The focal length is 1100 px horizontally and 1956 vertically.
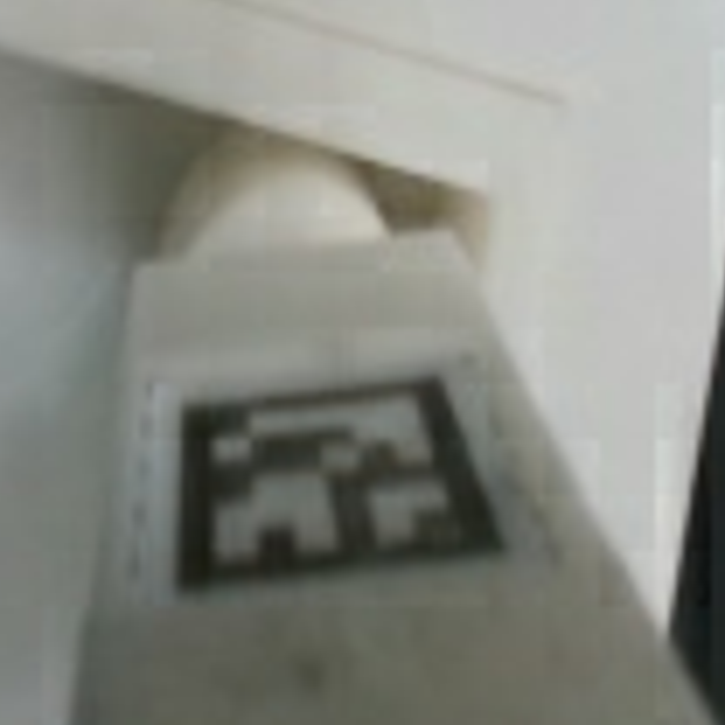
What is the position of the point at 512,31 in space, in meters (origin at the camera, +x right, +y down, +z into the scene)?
(0.016, -0.020, 0.118)

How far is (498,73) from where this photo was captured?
4.67 inches

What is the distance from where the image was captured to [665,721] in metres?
0.07

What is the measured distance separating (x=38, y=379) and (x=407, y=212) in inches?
2.05

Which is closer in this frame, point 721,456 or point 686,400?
point 686,400

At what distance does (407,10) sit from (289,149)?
1.6cm

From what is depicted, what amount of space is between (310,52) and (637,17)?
0.115 ft

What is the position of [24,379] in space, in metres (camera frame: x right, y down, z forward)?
(-0.045, 0.001, 0.143)

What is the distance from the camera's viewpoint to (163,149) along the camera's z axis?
0.14 m

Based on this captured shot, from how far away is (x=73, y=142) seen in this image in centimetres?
13.9

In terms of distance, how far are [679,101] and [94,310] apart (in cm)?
7.3

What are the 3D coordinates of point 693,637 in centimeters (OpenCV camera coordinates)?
(4.8, 2.3, 16.5)

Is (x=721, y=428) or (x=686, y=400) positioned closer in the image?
(x=686, y=400)

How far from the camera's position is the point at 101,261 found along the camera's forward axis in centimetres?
14.2

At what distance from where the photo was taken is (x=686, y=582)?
164 mm

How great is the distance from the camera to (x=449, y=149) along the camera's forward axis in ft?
0.39

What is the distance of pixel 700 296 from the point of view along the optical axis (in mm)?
126

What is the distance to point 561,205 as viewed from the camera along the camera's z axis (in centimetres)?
12.2

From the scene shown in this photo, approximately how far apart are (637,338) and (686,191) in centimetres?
1.0

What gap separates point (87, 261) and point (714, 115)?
0.251ft
